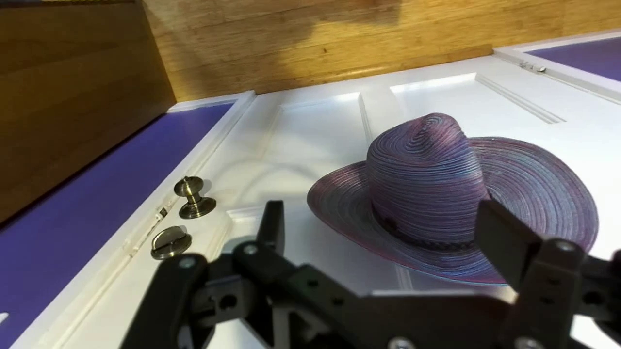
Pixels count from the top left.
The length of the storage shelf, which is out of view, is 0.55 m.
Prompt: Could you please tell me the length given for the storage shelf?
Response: The storage shelf's given length is 0.55 m.

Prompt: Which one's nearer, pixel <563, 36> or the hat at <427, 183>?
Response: hat at <427, 183>

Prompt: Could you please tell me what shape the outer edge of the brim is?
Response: The outer edge of the brim is rounded, like an oval.

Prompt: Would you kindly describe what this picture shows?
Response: A wide-brimmed hat in purple, blue and pink tones rests on a white panelled door lying flat, with brass-coloured door hardware to the left, wooden surfaces behind and a black gripper in the foreground.

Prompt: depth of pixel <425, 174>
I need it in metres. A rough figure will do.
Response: 0.41

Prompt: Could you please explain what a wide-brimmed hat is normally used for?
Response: It is normally worn on the head to shade the face and neck from the sun.

